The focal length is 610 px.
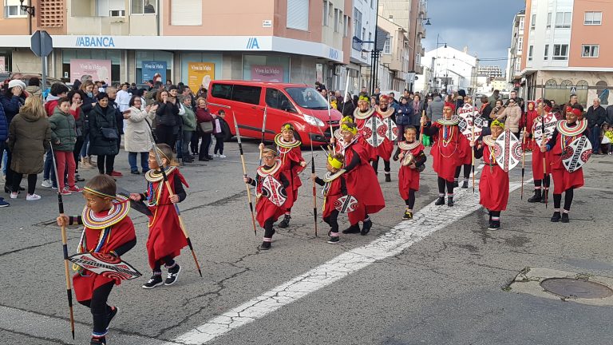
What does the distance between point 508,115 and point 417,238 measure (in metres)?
8.74

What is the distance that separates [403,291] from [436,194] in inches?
238

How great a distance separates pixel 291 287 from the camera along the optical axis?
242 inches

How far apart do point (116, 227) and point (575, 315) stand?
162 inches

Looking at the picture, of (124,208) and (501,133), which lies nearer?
(124,208)

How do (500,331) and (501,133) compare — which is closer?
(500,331)

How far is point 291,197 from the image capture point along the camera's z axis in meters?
8.53

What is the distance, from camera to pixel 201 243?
7812 mm

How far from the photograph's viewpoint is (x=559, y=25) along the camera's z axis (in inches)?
2346

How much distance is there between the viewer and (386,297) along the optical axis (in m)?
5.93

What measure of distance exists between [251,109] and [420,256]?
1256 cm

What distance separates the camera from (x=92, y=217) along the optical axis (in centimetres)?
479

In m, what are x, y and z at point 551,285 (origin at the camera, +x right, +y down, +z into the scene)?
(2.60, 1.19, 6.44)

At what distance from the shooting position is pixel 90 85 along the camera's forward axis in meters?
13.9

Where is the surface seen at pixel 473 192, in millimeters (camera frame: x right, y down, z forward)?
(3279, 399, 11938)

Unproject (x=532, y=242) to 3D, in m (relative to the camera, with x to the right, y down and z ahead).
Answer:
(3.12, 0.96, 8.38)

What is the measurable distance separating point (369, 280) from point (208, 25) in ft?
81.2

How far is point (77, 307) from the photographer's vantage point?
5.53m

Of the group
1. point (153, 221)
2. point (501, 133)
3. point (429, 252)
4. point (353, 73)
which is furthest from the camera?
point (353, 73)

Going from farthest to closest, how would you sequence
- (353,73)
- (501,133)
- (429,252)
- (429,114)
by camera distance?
1. (353,73)
2. (429,114)
3. (501,133)
4. (429,252)

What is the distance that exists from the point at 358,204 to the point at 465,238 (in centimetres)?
159

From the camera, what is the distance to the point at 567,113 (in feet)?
32.4

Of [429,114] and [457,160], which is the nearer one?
[457,160]
